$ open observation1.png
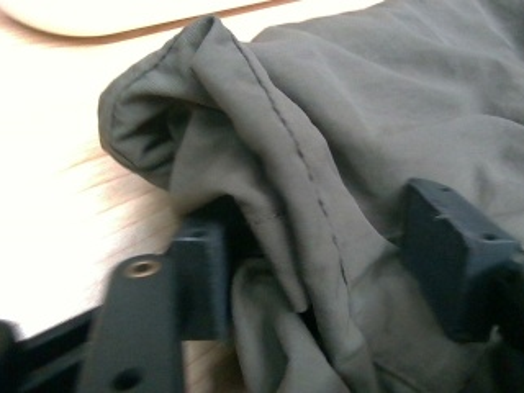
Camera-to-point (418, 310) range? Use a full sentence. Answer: The image puts point (418, 310) at a depth of 8 centimetres.
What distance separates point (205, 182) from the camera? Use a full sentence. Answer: The image puts point (205, 182) at a depth of 8 centimetres.
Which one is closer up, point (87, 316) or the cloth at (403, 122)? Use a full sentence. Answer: From the camera's viewpoint, the closer of point (87, 316) and the cloth at (403, 122) is point (87, 316).
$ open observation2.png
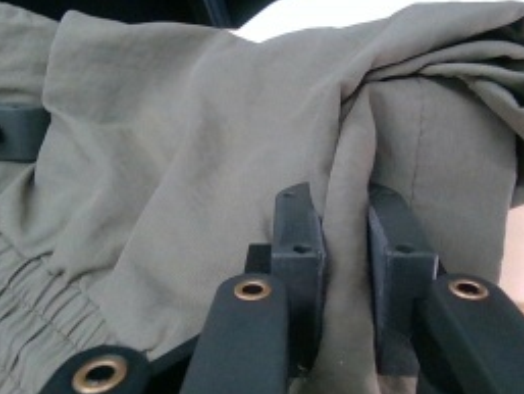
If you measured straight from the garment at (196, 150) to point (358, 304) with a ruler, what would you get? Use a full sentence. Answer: The distance separating the garment at (196, 150) and point (358, 304) is roughly 9 centimetres.
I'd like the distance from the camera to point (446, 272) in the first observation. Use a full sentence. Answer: From the look of it, point (446, 272) in the first observation is 7 centimetres from the camera.
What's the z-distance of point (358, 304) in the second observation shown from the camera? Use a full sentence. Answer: The camera depth at point (358, 304) in the second observation shown is 8 centimetres.
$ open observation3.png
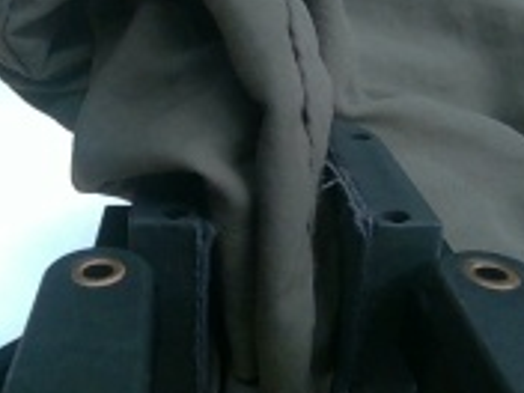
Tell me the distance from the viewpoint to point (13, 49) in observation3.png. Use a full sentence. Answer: The range from the camera to point (13, 49) in observation3.png is 9 centimetres.
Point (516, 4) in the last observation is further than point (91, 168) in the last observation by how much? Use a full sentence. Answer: Relative to point (91, 168) in the last observation, point (516, 4) in the last observation is further back by 9 centimetres.
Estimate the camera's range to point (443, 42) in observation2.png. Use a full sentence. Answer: Point (443, 42) in observation2.png sits 10 centimetres from the camera.
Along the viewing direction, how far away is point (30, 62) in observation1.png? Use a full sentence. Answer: The camera depth at point (30, 62) in observation1.png is 13 centimetres.
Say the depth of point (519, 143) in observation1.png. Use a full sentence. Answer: From the look of it, point (519, 143) in observation1.png is 12 centimetres from the camera.
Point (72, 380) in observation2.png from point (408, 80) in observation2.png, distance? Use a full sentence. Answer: Measured in 3D, the distance from point (72, 380) in observation2.png to point (408, 80) in observation2.png is 9 centimetres.
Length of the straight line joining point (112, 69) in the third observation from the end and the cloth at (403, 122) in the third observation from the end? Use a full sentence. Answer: The cloth at (403, 122) in the third observation from the end lies at a distance from point (112, 69) in the third observation from the end of about 11 centimetres.
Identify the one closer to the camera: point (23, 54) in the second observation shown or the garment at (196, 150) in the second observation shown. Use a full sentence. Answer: Of the garment at (196, 150) in the second observation shown and point (23, 54) in the second observation shown, the one nearer the lens is the garment at (196, 150) in the second observation shown.
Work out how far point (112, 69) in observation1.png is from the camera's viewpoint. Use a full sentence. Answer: Looking through the camera, point (112, 69) in observation1.png is about 14 centimetres away.
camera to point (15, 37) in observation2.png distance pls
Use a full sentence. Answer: The distance from the camera to point (15, 37) in observation2.png is 20 centimetres.
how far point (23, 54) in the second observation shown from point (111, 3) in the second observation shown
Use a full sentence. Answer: distance from point (23, 54) in the second observation shown to point (111, 3) in the second observation shown is roughly 132 centimetres
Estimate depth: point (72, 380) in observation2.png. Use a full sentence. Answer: From where the picture was taken, point (72, 380) in observation2.png is about 6 centimetres away.
